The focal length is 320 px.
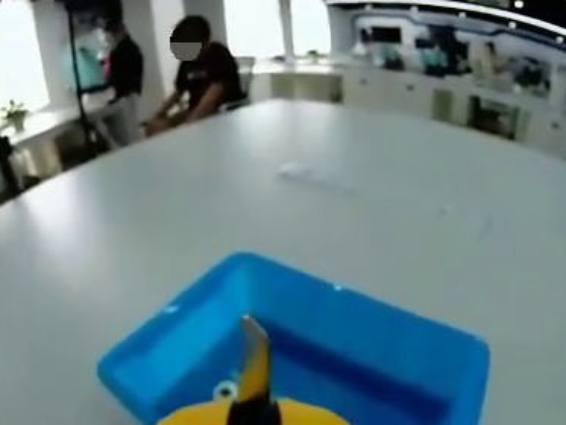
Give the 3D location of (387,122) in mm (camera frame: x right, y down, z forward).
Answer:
(275, -238, 793)

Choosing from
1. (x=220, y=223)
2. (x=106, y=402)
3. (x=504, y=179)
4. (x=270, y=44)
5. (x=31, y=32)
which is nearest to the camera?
(x=106, y=402)

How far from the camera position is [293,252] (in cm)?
30.5

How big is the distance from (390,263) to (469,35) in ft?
15.57

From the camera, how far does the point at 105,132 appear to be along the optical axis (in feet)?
5.92

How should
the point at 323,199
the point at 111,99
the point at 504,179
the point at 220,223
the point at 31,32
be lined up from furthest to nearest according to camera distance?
the point at 31,32
the point at 111,99
the point at 504,179
the point at 323,199
the point at 220,223

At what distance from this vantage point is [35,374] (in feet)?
0.55

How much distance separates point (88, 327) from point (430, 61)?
462.0 centimetres

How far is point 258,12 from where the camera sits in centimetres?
389.7

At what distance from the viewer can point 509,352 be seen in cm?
18.2

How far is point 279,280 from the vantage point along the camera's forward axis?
198mm

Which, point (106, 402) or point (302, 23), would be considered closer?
point (106, 402)

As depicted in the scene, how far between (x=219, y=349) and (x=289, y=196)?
245 mm

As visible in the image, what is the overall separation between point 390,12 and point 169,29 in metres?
3.37

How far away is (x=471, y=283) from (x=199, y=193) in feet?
1.14

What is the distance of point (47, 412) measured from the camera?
14.3 cm

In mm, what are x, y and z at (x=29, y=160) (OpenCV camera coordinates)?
(-2024, -486, 2008)

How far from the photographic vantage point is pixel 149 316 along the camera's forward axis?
23.2 cm

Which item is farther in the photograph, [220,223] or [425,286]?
[220,223]

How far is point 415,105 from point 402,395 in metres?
2.29

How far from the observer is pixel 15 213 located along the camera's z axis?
42.9cm

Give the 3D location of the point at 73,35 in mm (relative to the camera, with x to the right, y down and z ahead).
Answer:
(-1076, -989, 1272)

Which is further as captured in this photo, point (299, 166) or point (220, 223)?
point (299, 166)
